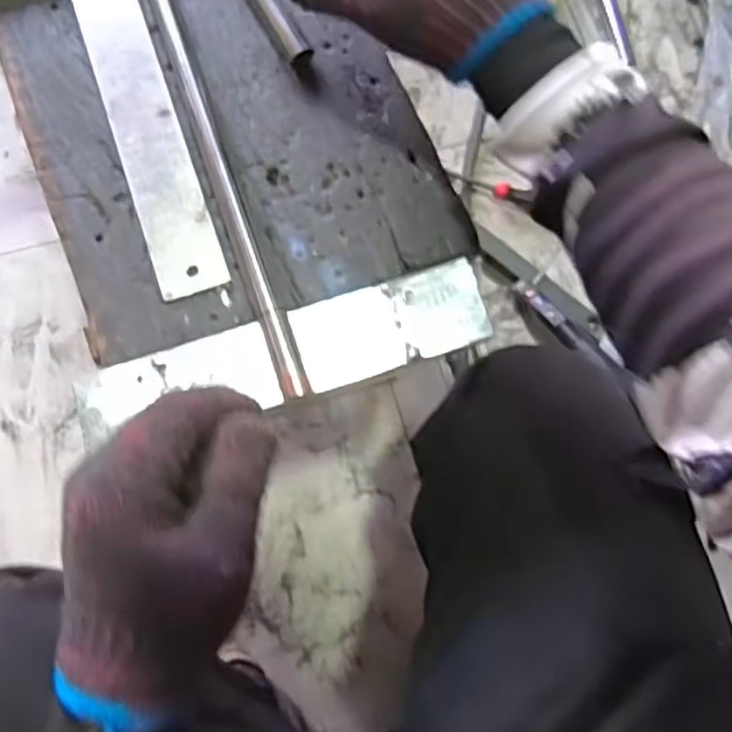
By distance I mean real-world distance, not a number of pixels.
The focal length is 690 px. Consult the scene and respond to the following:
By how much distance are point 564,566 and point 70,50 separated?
0.48m

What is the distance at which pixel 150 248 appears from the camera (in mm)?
410

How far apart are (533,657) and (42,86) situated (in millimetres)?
484

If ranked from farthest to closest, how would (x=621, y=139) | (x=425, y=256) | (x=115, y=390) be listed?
1. (x=425, y=256)
2. (x=115, y=390)
3. (x=621, y=139)

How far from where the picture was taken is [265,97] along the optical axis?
0.44 metres

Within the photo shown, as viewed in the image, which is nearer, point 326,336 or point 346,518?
point 326,336

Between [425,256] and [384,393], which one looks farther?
[384,393]

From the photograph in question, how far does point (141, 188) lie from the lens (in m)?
0.41

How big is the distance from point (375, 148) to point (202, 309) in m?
0.16

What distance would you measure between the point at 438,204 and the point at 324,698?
0.55m

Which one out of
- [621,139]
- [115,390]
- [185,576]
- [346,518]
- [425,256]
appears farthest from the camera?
[346,518]

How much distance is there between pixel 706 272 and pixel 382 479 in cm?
52.6

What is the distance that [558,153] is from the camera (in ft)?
1.14

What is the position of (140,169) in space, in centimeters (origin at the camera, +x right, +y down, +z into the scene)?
(-14.7, -12.8, 41.4)

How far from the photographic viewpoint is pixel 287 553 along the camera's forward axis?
780 mm

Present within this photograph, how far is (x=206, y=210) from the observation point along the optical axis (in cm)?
41.9

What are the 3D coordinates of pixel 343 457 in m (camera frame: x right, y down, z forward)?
(-0.033, 0.099, 0.805)

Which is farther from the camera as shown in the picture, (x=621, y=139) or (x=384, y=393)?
(x=384, y=393)

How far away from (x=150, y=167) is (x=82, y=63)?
3.70 inches

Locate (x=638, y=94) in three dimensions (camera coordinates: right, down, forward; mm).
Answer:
(129, -134, 346)

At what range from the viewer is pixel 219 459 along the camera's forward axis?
0.29 metres

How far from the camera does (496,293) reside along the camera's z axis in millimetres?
863

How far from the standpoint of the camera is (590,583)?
478 mm
